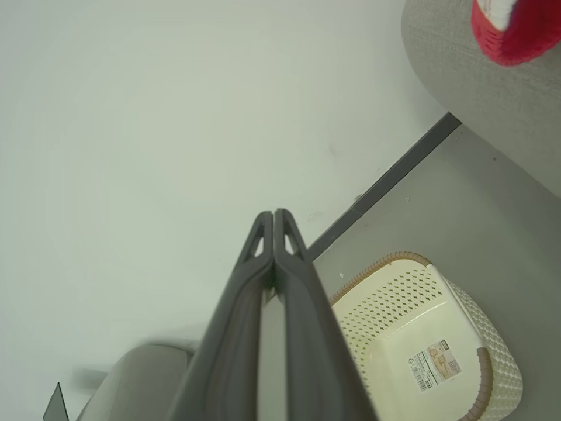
Which of these two is further from the camera: pixel column 86, row 355, the basket at column 394, row 316? Format: JSON
Answer: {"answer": "pixel column 86, row 355"}
pixel column 164, row 348 or pixel column 531, row 330 nearer to camera
Format: JSON
Answer: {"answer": "pixel column 531, row 330"}
Quick one: depth of pixel column 222, row 57? Answer in mm. Format: JSON
Answer: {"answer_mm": 483}
Estimate depth: pixel column 168, row 141. Answer in mm. Format: JSON
Answer: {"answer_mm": 577}
I wonder if pixel column 68, row 342 is further away from the camera than pixel column 8, row 156. Format: JSON
Answer: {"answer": true}
